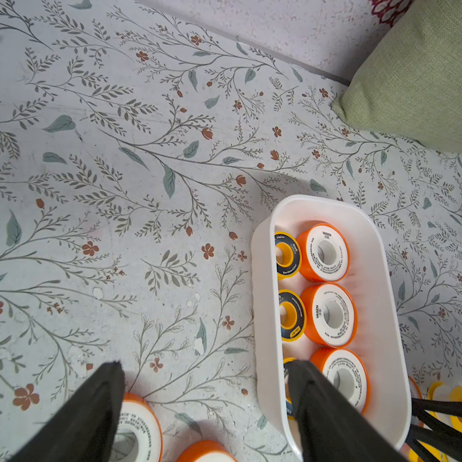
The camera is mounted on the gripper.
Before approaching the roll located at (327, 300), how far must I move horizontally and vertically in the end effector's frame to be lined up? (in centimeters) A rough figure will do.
right 14 centimeters, then down 13 centimeters
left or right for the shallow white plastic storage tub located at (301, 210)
right
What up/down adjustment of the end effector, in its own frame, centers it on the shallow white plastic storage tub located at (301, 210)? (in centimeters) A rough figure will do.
down 4 centimeters
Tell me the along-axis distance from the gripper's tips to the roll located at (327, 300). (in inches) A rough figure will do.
~7 inches
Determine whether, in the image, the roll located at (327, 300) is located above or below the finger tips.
above
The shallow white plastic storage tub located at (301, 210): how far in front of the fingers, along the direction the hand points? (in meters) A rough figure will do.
~0.23 meters
